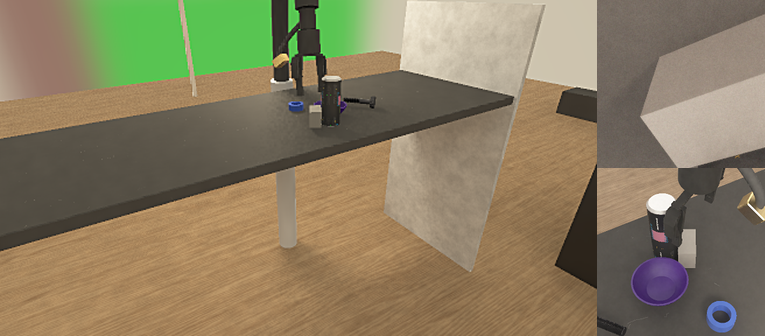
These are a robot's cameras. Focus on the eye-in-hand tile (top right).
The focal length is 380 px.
The block at column 734, row 93 appears at a camera distance of 5.5 in.
Taking depth into account, pixel column 611, row 136 and the block at column 734, row 93 are 4.2 in apart.
Comparing pixel column 639, row 15 with pixel column 725, row 132, the nearer to the camera is pixel column 725, row 132.
